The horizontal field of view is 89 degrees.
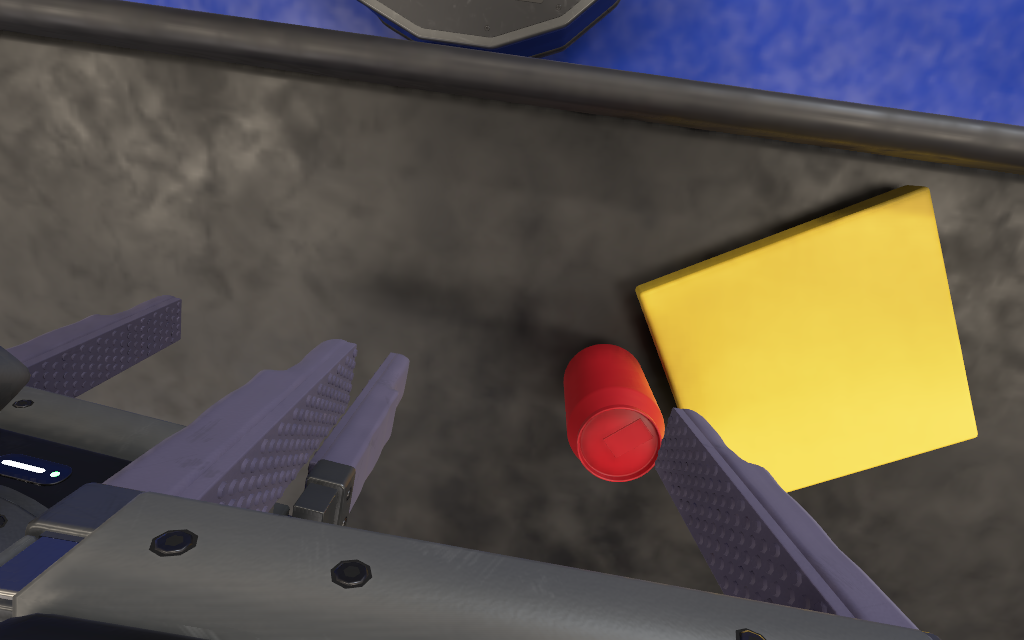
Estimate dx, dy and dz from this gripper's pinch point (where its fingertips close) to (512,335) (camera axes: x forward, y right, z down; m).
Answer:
(0.196, 0.001, -0.019)

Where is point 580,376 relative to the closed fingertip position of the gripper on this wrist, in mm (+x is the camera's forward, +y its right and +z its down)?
(145, 43, 5)

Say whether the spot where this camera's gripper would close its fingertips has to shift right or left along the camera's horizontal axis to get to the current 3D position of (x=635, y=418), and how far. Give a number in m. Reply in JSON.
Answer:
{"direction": "right", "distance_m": 0.068}

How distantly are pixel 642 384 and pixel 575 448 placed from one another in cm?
5.6

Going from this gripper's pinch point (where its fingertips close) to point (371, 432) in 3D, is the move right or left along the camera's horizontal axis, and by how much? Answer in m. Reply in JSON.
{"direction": "left", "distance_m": 0.054}

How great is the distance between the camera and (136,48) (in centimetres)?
32.3

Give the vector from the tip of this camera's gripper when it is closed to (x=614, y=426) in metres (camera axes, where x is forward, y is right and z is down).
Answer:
(0.104, 0.057, 0.028)

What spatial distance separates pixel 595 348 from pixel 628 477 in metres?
0.093

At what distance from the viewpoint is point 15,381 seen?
88 millimetres

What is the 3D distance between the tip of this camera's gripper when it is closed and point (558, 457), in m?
0.238

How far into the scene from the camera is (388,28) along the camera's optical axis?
1.033 m

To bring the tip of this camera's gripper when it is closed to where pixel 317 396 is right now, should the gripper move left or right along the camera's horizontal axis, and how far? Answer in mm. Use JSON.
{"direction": "left", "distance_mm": 52}

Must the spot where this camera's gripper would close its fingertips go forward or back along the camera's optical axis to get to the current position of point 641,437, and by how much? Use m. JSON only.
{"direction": "forward", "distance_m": 0.104}

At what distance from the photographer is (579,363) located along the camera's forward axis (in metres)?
0.347

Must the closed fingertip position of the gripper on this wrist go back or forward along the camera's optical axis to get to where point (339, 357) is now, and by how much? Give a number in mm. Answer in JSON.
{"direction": "back", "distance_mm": 22}

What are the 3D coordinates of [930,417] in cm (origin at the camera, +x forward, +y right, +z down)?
(35.3, 28.2, 6.6)

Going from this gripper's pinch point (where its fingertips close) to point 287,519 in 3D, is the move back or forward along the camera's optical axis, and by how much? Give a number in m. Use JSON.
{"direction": "back", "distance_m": 0.114}

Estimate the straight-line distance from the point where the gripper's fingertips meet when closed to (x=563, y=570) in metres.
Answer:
0.113

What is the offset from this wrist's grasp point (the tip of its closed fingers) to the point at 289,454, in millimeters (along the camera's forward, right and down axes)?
(-55, -54, 3)

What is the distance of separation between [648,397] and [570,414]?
45 millimetres
